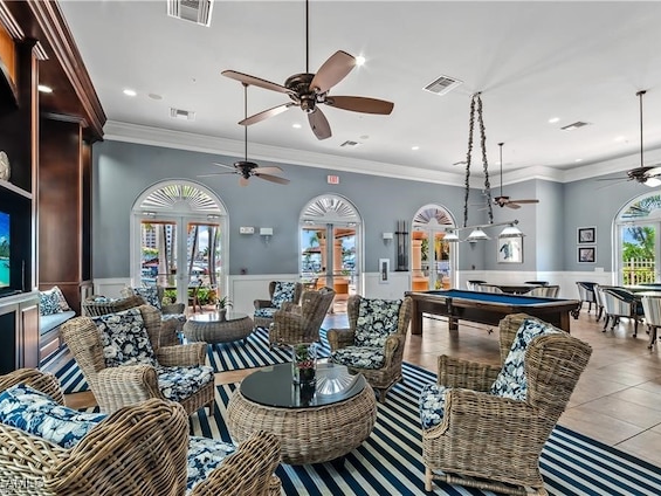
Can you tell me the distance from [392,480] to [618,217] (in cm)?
965

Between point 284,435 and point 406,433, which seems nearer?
point 284,435

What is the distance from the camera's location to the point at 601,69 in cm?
468

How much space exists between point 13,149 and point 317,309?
3788mm

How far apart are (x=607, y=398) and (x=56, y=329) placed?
6.42 m

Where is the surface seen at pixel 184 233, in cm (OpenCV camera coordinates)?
(-289, -29, 752)

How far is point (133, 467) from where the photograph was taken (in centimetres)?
86

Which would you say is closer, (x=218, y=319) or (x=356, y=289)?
(x=218, y=319)

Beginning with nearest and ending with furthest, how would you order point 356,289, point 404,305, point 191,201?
point 404,305, point 191,201, point 356,289

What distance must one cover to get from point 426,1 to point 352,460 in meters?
3.87

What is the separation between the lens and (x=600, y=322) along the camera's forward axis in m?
7.54

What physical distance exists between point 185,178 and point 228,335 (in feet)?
12.1

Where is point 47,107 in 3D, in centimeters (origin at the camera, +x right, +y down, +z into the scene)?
(-401, -200, 543)

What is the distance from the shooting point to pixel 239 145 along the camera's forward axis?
308 inches

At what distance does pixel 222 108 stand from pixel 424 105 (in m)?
3.15

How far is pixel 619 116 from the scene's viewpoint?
6219 millimetres

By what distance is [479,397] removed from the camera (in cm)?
208

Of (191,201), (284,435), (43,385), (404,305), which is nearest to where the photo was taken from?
(43,385)

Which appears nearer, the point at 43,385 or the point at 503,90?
the point at 43,385

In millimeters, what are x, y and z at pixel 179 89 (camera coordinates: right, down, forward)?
(-2105, -2213, 5314)

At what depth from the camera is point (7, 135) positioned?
3.54 m

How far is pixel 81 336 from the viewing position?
2.71 meters

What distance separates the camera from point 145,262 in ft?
23.8
